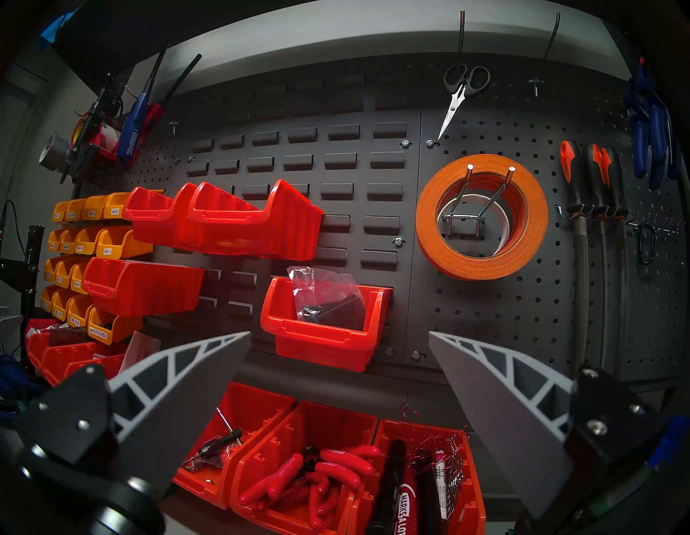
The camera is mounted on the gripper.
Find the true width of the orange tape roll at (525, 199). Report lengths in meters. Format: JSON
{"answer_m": 0.117}
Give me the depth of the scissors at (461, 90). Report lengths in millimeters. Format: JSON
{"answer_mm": 316}
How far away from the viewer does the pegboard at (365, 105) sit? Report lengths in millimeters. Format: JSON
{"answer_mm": 408}
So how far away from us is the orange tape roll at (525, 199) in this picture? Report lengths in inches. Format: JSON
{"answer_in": 8.4}
